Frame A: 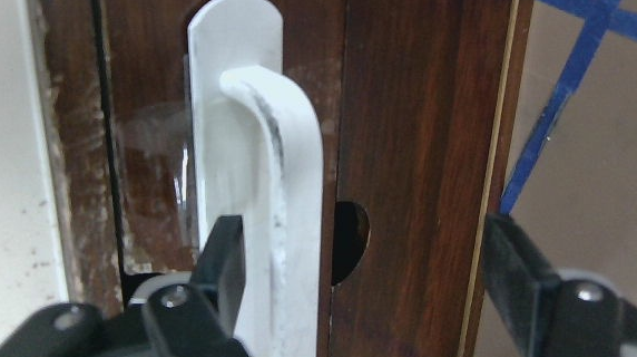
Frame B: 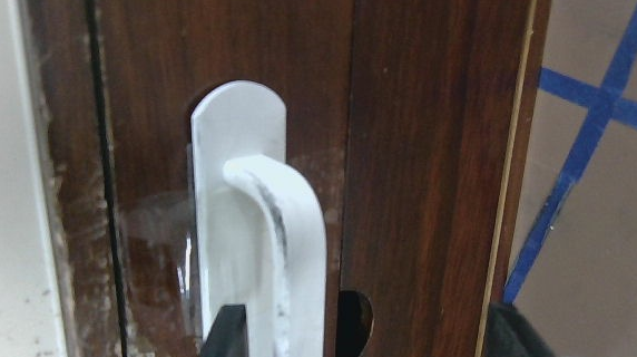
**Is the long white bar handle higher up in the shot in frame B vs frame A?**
No.

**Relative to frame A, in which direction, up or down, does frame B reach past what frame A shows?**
Up.

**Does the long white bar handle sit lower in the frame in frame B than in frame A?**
Yes.

